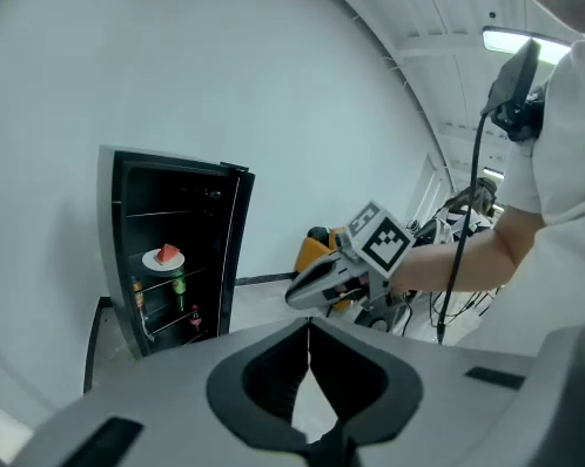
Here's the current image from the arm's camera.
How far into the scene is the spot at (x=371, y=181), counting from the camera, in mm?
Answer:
1912 mm
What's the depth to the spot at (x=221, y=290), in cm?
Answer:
70.4 cm
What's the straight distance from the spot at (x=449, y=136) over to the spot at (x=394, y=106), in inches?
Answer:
52.7 in
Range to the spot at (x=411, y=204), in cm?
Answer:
274.9 cm
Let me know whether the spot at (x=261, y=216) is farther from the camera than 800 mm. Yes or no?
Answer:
yes
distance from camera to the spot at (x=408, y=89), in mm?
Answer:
1588 mm
